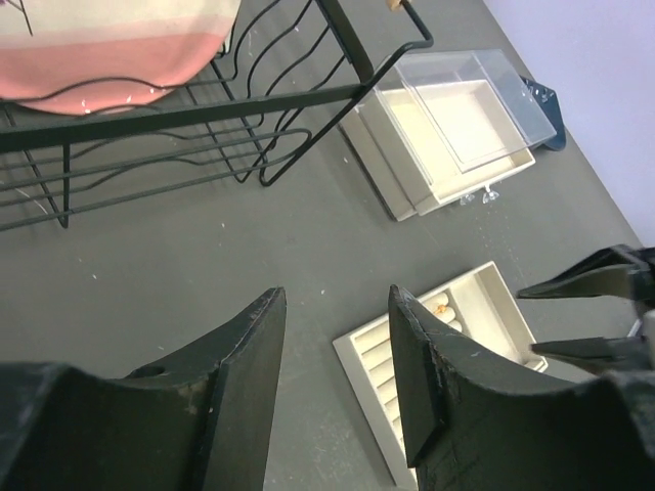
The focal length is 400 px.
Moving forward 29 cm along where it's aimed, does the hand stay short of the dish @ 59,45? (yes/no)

No.

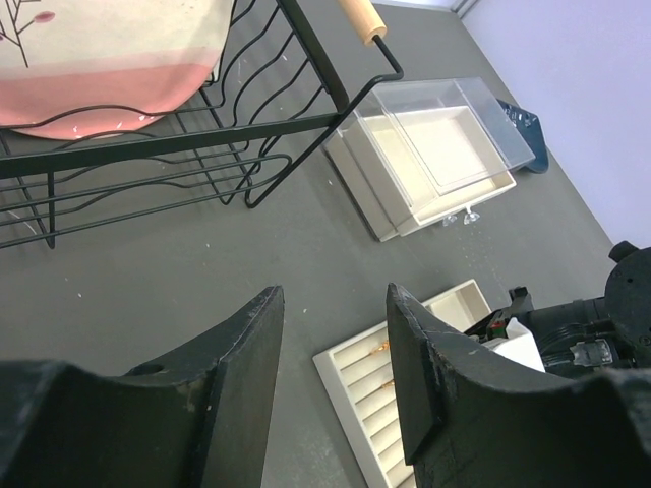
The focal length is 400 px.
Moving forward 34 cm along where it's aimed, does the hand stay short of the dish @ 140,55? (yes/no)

No.

